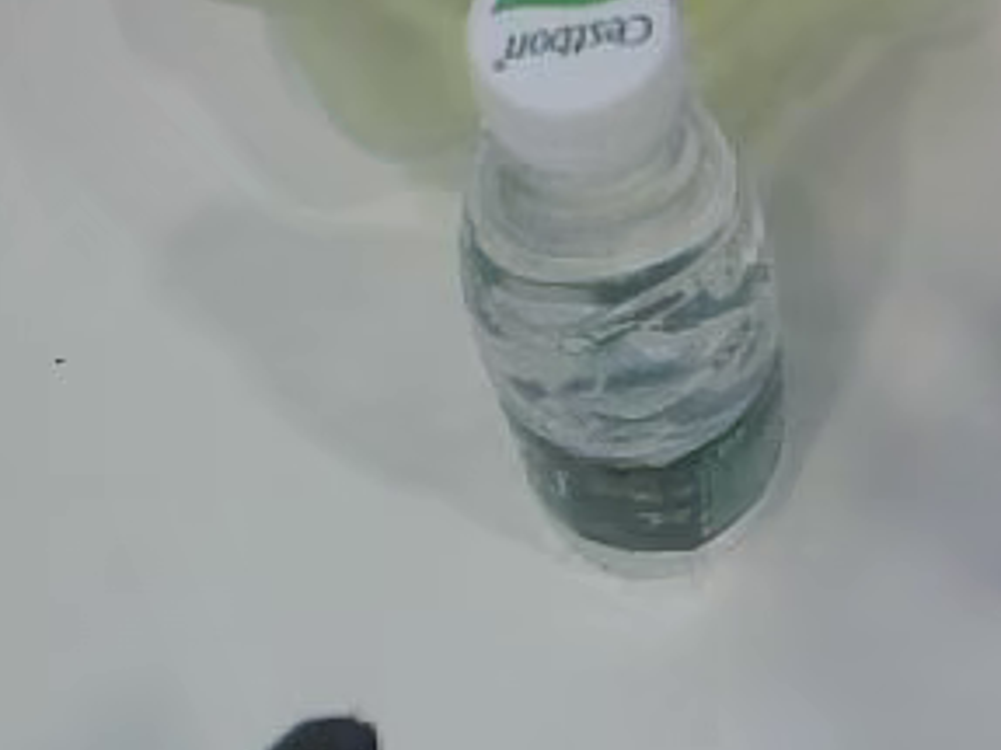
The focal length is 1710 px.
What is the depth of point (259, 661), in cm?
39.6
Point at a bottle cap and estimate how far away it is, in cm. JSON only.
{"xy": [573, 26], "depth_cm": 24.9}
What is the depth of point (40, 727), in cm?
39.2
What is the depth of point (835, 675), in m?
0.39
